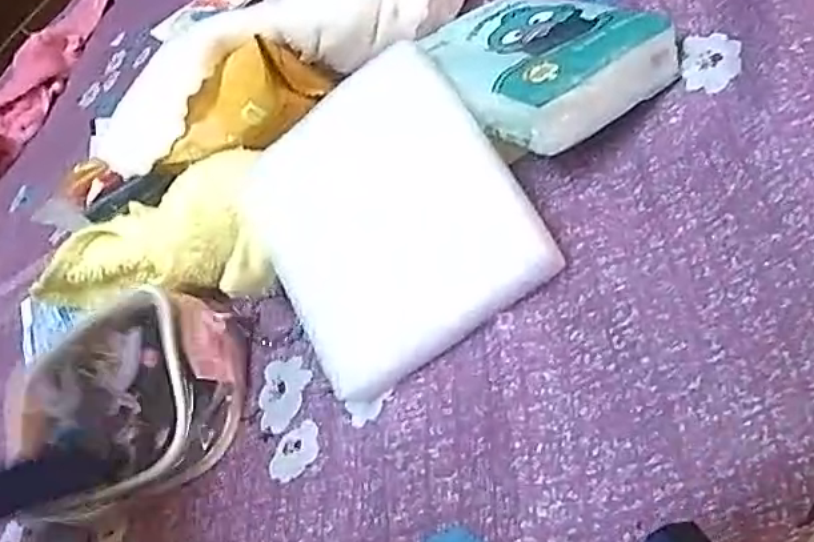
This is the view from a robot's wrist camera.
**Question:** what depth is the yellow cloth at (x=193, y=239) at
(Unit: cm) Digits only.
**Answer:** 27

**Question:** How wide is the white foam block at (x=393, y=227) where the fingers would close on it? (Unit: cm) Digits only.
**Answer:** 7

